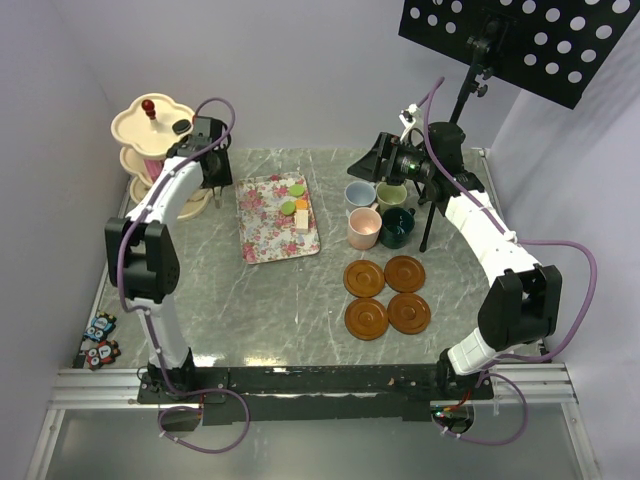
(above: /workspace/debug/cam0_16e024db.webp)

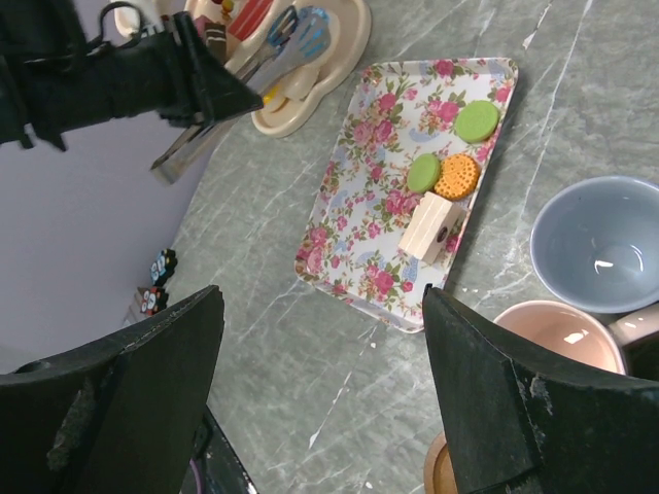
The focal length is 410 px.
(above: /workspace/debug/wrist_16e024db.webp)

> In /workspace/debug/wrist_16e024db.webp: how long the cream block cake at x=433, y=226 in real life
63 millimeters
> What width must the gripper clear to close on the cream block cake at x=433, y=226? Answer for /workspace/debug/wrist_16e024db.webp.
39 millimeters
